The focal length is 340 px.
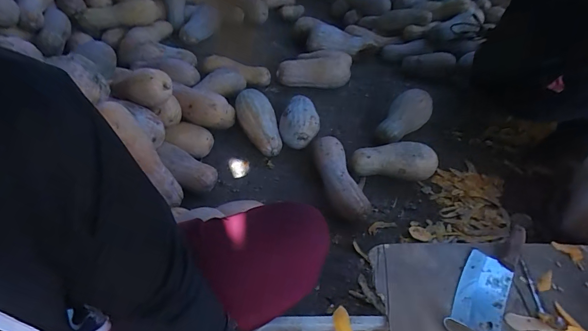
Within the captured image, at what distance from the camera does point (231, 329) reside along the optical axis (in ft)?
1.35

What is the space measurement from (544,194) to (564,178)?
7.9cm

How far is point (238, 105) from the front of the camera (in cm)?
138.4

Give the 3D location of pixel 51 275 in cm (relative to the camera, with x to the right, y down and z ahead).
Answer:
(-14.3, 6.5, 19.9)

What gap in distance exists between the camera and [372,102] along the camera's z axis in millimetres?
1549

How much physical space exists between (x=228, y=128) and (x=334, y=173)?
463mm

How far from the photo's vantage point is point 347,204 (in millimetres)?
1051

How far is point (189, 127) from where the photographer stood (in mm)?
1224

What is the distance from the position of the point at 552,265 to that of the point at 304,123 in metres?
0.84

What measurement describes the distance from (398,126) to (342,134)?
0.755 ft

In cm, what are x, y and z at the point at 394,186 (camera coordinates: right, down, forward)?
(36.5, 7.6, 123.5)

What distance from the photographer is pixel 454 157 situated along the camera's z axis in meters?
1.32

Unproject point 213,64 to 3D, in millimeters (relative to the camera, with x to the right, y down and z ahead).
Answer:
(-361, -454, 1521)

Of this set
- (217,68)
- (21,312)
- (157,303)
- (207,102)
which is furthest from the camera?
(217,68)

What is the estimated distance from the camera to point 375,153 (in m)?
1.20

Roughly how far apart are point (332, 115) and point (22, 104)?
1307 millimetres

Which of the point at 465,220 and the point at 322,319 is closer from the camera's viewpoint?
the point at 322,319

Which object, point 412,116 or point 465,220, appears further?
point 412,116

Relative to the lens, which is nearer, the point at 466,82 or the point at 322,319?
the point at 322,319

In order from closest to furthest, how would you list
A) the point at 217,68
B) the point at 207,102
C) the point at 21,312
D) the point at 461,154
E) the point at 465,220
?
the point at 21,312, the point at 465,220, the point at 207,102, the point at 461,154, the point at 217,68

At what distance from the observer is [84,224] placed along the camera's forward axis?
206 mm

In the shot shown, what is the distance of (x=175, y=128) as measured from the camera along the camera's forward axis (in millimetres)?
1197

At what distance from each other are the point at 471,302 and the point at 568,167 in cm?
82.9
